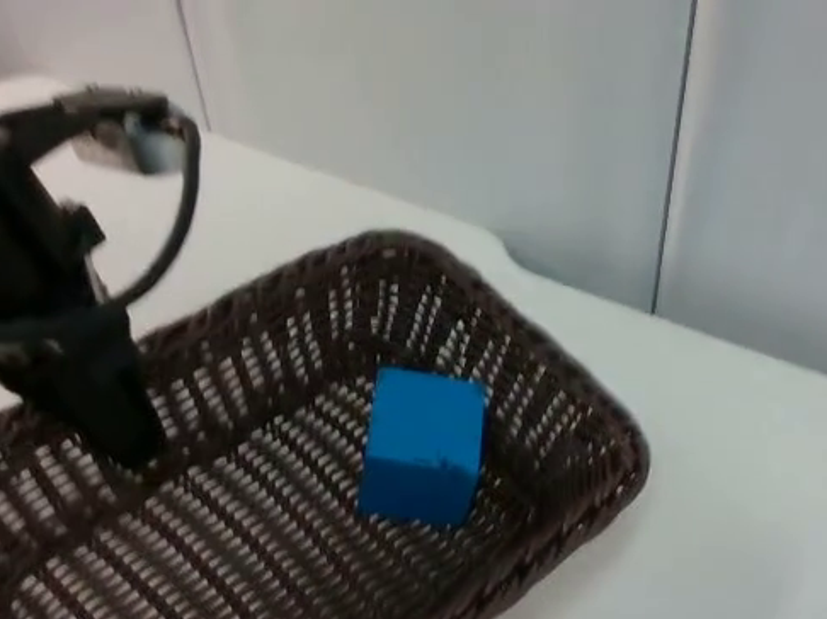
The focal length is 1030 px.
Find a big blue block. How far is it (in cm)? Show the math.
Pixel: (424, 449)
Endpoints: (414, 519), (435, 374)
Size in the image = √((435 − 414)² + (519 − 374)²) = 147 px
Physical size ≈ 8.1 cm
Distance from the camera = focal length × physical size / size in the image = 1030 × 8.1 / 147 = 56.8 cm
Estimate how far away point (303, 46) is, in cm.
73.1
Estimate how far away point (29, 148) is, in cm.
37.9
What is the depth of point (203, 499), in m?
0.57
